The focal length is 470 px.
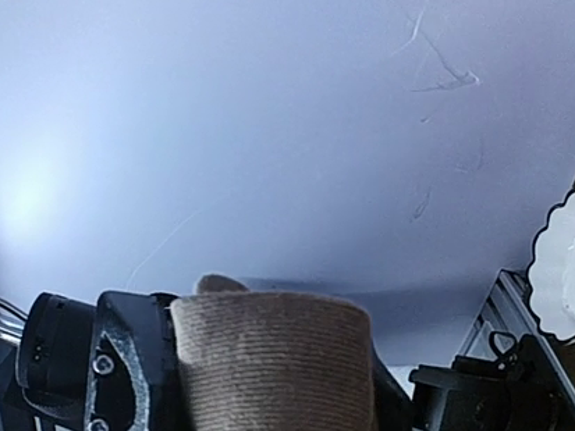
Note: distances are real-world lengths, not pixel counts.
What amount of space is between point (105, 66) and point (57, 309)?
361mm

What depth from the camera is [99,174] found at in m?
0.551

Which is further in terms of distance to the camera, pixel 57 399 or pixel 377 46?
pixel 377 46

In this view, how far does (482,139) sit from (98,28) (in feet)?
1.491

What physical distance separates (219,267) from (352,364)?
0.524 metres

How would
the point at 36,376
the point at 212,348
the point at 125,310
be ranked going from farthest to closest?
the point at 36,376 → the point at 125,310 → the point at 212,348

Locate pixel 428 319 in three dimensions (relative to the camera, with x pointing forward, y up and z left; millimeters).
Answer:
(615, -140, -192)

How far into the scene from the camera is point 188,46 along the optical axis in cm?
48.6

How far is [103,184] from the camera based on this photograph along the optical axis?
55.6 cm

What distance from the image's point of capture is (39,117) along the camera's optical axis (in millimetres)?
521

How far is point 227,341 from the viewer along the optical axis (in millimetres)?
84

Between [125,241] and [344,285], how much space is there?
288mm

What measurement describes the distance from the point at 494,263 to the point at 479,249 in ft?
0.107

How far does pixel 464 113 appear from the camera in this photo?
19.62 inches

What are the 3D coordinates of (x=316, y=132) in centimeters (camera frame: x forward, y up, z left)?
(52.1, 9.2, -3.3)

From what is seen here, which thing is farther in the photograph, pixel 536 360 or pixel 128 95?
pixel 128 95

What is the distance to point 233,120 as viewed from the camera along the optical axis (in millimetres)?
519

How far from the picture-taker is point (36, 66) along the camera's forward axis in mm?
494

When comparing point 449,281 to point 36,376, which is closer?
point 36,376

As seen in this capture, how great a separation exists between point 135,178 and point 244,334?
503mm

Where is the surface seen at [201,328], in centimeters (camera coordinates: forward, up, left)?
(8.8, -2.2, 1.7)

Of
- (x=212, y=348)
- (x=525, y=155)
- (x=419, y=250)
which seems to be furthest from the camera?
(x=419, y=250)

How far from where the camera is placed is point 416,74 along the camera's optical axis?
0.487 metres
